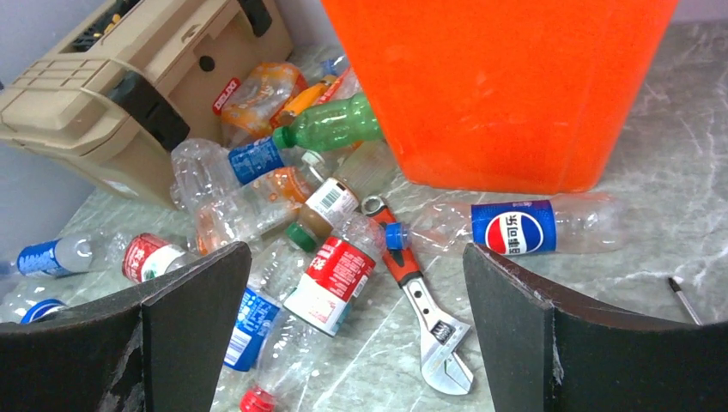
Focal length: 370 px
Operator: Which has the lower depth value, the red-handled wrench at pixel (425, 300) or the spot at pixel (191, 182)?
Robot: The red-handled wrench at pixel (425, 300)
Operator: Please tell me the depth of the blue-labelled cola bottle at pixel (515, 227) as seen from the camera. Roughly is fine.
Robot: 36 centimeters
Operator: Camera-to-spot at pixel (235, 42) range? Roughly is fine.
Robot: 61 centimeters
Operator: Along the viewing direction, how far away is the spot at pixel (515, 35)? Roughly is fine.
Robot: 27 centimeters
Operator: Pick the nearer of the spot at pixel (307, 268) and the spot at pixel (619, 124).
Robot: The spot at pixel (619, 124)
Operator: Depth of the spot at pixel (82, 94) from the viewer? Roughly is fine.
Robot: 44 centimeters
